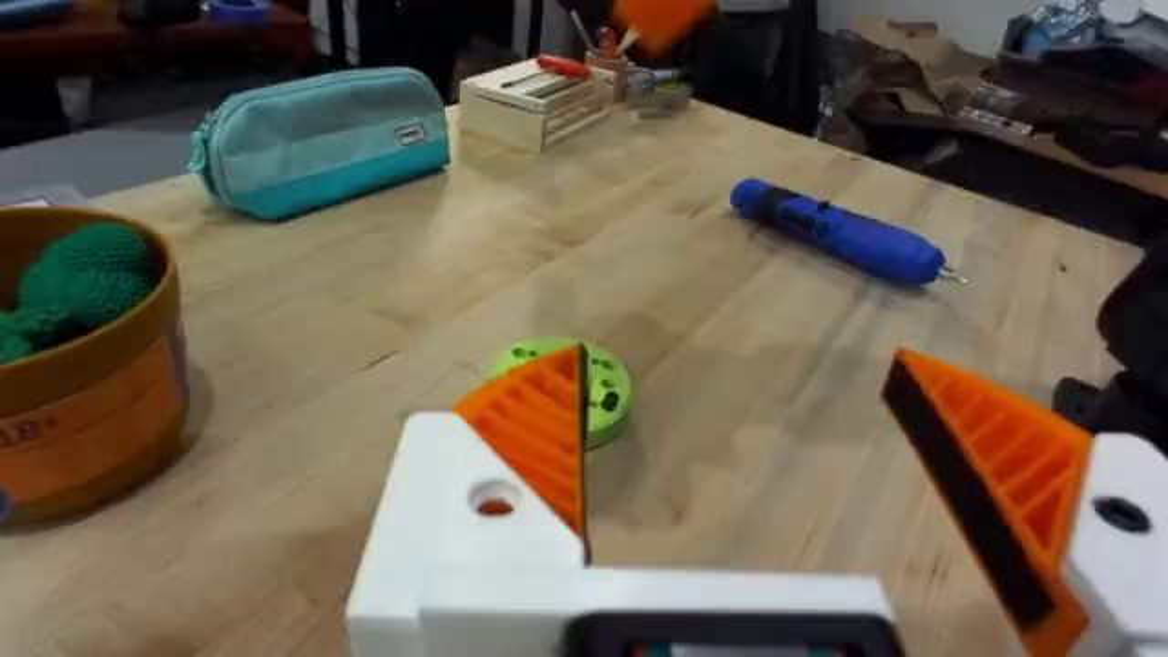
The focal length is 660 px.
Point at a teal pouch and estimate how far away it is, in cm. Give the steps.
Location: (320, 135)
Opposite edges: (196, 174), (444, 107)
Apparent span = √((444 − 196)² + (174 − 107)²) = 257 px
Real span ≈ 22.8 cm
Depth = focal length × real span ÷ apparent span = 660 × 22.8 ÷ 257 = 58.6 cm
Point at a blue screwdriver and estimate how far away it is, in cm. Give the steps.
Location: (840, 232)
Opposite edges: (730, 193), (939, 271)
Apparent span = √((939 − 730)² + (271 − 193)²) = 223 px
Real span ≈ 20.9 cm
Depth = focal length × real span ÷ apparent span = 660 × 20.9 ÷ 223 = 61.9 cm
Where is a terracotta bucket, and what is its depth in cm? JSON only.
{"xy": [83, 411], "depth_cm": 26.2}
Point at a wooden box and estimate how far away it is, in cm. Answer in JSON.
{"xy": [533, 99], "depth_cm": 73.6}
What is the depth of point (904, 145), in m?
1.45
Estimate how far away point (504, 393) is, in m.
0.14
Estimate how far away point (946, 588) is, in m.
0.35
